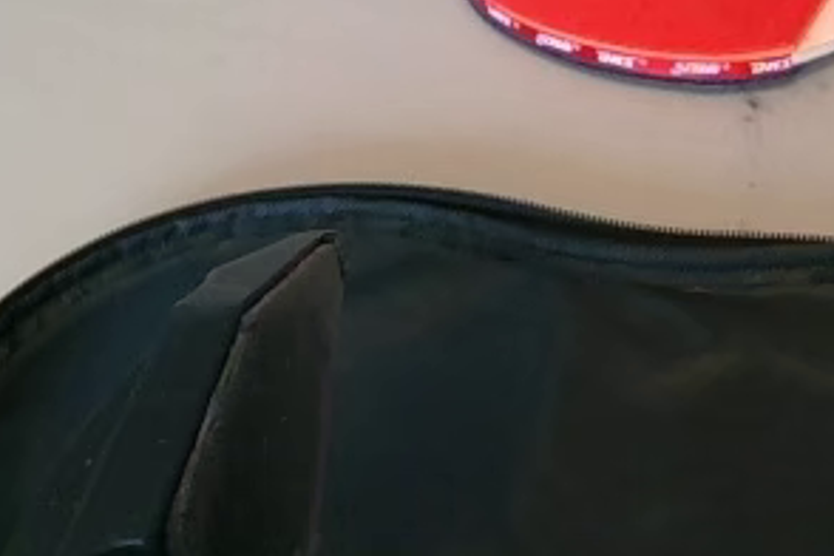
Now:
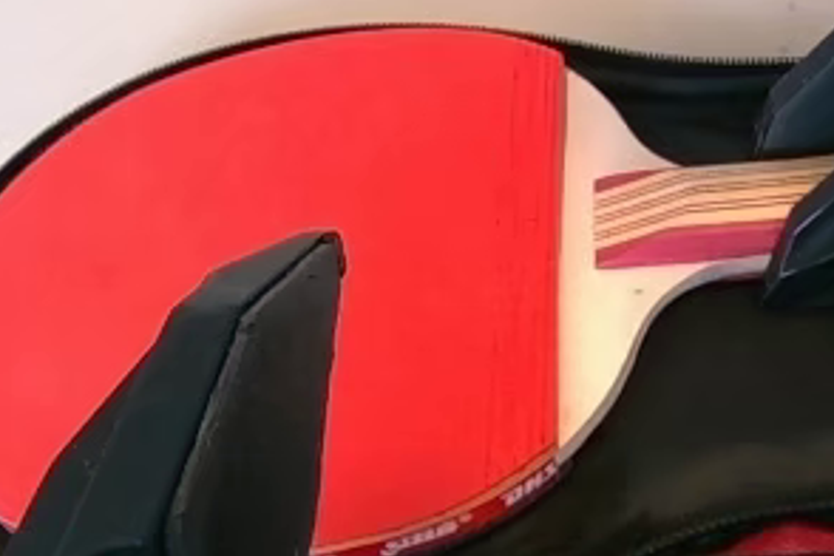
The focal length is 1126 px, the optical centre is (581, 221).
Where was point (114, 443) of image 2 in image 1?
on the gripper
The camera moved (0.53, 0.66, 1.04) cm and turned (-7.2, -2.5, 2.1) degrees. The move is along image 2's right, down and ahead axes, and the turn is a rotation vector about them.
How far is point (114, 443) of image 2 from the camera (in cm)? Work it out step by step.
In image 1: it moves with the camera, so can't triangulate
Depth: about 8.4 cm
